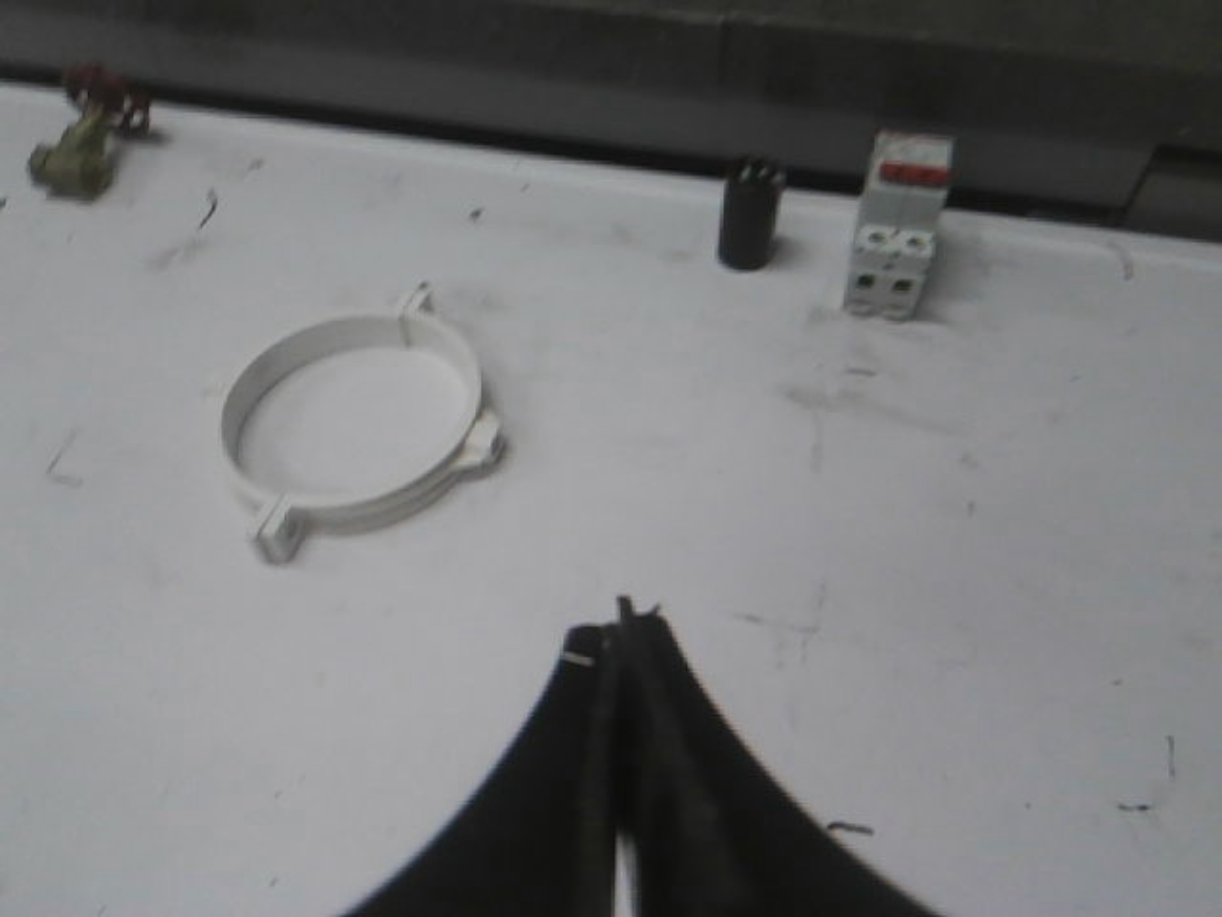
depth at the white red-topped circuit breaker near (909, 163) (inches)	17.3
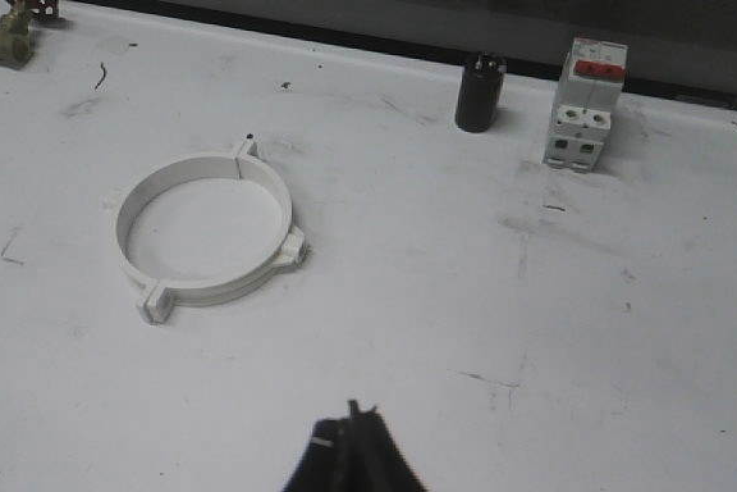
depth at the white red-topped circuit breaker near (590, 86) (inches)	16.5
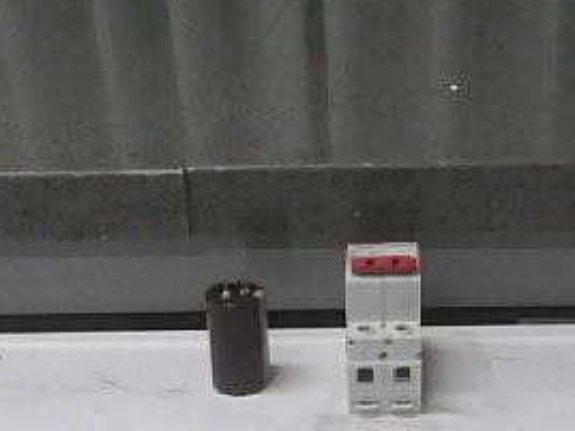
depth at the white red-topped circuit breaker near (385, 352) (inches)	19.3
